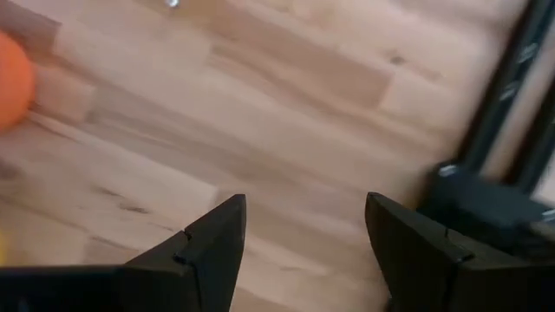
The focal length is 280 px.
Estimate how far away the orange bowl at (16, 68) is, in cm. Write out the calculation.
Physical span ≈ 7.1 cm
Edge pixels: (17, 43), (17, 122)
Span in pixels = 122 − 43 = 79 px
Distance = focal length × physical span / span in pixels = 280 × 7.1 / 79 = 25.2 cm
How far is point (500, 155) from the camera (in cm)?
26.6
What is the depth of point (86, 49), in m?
0.264
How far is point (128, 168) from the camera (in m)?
0.274
